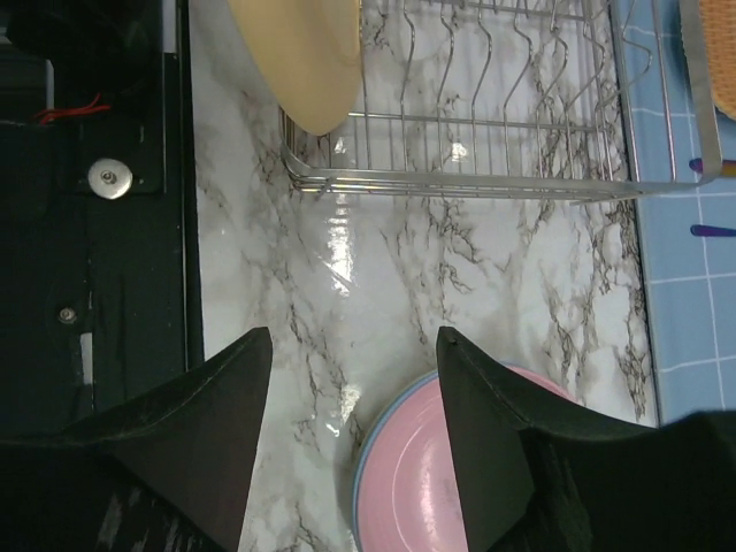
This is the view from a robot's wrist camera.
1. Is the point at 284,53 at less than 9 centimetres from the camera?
no
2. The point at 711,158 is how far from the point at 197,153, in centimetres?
37.6
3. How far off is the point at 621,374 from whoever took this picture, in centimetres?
41.5
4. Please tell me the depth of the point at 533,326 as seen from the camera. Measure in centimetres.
39.7
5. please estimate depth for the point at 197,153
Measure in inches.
13.5
